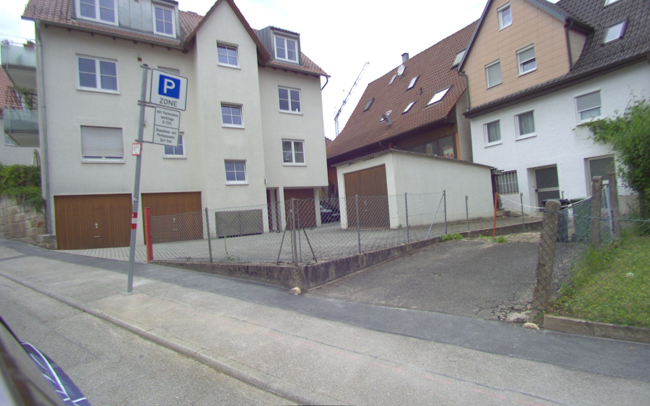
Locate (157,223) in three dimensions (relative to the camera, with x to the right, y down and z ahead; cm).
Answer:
(-692, 91, 1441)

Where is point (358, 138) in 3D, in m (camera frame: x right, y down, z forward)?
(2.75, -4.35, 23.90)

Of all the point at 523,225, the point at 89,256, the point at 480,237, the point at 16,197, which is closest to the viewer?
the point at 480,237

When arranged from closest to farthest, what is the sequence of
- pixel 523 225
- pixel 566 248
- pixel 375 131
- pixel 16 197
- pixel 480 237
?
1. pixel 566 248
2. pixel 480 237
3. pixel 523 225
4. pixel 16 197
5. pixel 375 131

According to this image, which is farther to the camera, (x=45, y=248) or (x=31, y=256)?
(x=45, y=248)

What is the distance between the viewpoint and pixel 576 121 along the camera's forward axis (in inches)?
502

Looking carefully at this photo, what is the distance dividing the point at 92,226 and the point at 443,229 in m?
12.9

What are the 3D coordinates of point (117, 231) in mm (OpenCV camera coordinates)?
(-8170, 1164, 13618)

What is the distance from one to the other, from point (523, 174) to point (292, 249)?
1180 cm

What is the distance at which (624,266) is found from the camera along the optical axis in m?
4.57

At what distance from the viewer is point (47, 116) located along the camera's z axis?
12.5 metres

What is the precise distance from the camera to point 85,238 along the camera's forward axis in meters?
13.0

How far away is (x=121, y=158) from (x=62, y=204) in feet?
8.63

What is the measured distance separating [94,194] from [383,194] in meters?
11.2

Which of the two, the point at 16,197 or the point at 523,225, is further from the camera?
the point at 16,197

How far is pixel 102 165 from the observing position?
1333 cm

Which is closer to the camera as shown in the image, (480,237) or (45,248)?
(480,237)

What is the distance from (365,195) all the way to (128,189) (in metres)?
9.57

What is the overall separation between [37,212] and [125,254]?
18.4ft

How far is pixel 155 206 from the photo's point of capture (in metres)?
14.4

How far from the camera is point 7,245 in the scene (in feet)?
38.3

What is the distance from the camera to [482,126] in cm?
1612

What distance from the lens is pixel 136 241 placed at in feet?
45.5
